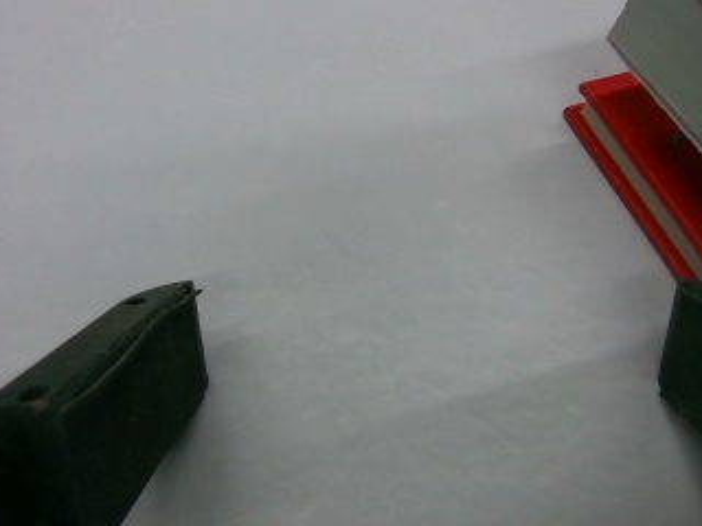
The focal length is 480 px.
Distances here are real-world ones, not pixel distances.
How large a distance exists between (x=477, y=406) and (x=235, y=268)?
0.060m

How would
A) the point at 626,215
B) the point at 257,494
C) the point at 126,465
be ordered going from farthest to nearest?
the point at 626,215 > the point at 257,494 > the point at 126,465

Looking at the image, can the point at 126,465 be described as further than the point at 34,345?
No

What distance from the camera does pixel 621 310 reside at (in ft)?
0.323

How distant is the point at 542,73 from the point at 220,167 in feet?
0.306

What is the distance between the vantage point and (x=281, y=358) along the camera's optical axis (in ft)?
0.329

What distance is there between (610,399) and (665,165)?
0.178ft

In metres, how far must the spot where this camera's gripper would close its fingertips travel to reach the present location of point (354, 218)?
0.027

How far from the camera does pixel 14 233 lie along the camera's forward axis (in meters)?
0.118

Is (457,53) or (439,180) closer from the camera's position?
(439,180)

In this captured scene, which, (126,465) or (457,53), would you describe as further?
(457,53)

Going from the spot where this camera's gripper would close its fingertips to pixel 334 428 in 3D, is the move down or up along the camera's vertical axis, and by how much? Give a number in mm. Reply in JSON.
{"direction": "down", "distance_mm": 25}

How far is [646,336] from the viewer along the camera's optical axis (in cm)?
9.6

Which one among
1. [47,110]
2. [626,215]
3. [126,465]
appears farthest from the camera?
[47,110]

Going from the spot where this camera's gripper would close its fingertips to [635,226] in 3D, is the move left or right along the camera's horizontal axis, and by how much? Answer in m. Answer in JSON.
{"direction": "right", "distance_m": 0.048}

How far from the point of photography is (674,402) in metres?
0.085

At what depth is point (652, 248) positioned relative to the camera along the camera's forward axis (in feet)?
0.343

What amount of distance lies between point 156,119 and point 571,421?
0.125 m

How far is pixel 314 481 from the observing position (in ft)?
0.291

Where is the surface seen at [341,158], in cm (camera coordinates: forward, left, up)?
(12.2, 0.2, 2.7)

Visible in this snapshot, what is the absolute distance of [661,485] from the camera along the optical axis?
8.3 cm

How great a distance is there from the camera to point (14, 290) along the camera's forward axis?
0.365 ft

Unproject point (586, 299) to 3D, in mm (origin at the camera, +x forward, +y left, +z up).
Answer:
(100, -52, -8)

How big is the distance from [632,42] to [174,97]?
0.377 feet

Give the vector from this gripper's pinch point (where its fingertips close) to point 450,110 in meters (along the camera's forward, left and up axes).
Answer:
(0.015, -0.007, 0.049)

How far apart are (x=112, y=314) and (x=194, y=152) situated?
2.46 inches

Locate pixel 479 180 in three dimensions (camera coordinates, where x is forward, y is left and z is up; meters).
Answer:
(0.117, -0.032, 0.021)
